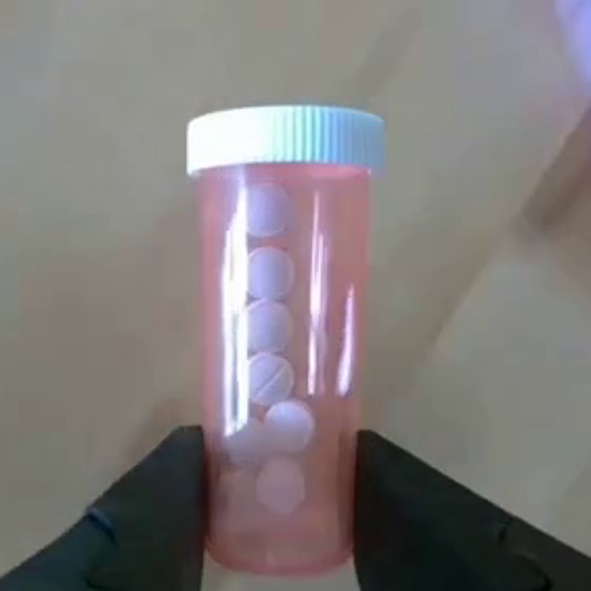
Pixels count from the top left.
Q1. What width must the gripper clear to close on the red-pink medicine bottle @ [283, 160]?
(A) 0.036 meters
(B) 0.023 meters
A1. B

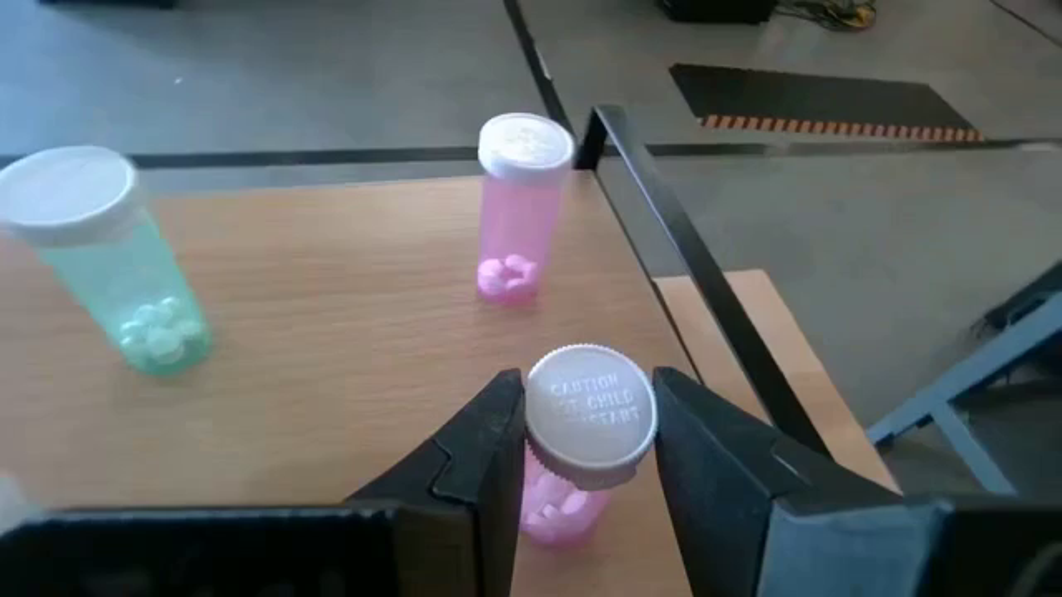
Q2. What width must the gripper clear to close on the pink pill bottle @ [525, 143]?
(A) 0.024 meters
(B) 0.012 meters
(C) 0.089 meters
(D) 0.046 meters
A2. A

